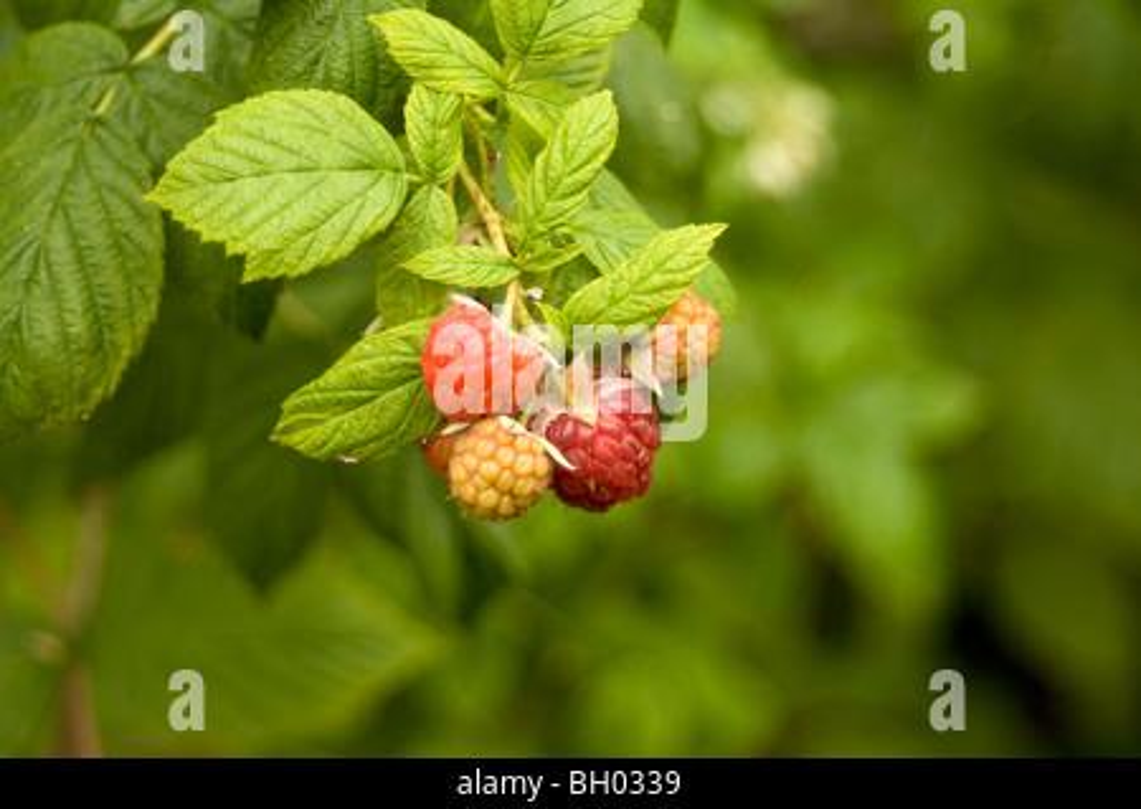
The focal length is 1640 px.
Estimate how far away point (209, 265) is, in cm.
31.9
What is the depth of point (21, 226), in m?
0.31
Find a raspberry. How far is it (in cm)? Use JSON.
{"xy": [607, 447], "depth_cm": 25.4}
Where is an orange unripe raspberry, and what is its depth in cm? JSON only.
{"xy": [498, 470], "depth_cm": 24.8}
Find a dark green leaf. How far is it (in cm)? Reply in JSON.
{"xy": [363, 401], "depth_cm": 25.4}
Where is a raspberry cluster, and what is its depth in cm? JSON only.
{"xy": [561, 432], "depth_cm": 25.9}
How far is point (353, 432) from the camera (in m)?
0.25
